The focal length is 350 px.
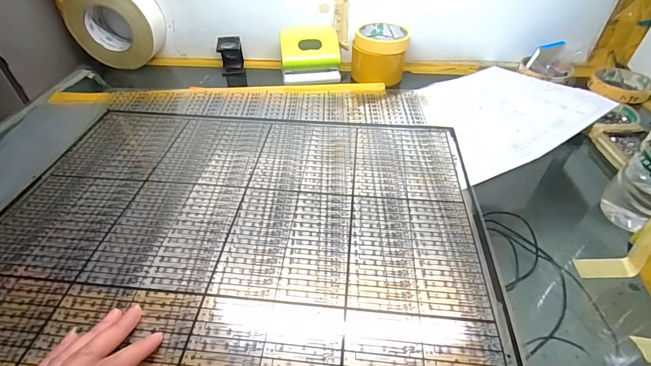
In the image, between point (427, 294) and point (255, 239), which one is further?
point (255, 239)

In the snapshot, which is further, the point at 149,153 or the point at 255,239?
the point at 149,153

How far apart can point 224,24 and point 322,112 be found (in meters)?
0.28

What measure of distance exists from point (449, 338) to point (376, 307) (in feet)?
0.20

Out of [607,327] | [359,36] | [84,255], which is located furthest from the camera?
[359,36]

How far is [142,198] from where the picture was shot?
39.1 cm

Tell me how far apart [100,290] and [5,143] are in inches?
13.07

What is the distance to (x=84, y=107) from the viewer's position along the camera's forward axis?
547mm

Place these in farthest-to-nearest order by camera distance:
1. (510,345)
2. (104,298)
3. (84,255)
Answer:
(84,255) > (104,298) > (510,345)

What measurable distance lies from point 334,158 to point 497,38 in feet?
1.36

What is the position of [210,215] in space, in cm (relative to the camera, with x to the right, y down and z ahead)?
(-12.3, 3.5, 37.0)

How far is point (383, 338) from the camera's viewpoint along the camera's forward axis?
0.893 ft

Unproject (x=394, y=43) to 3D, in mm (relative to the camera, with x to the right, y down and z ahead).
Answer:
(114, -232, 576)

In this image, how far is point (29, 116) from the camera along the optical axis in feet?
1.71

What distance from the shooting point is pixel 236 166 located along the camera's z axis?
43.2cm

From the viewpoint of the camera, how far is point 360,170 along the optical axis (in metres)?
0.43

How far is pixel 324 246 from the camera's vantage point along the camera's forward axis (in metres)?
0.34

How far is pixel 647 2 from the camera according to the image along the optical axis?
1.894 ft

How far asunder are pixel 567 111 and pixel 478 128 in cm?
13.0

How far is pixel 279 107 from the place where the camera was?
1.757 feet

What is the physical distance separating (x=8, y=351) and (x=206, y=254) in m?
0.16

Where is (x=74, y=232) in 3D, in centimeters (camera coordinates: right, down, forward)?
(-25.6, 5.1, 35.4)

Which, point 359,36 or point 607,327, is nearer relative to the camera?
point 607,327
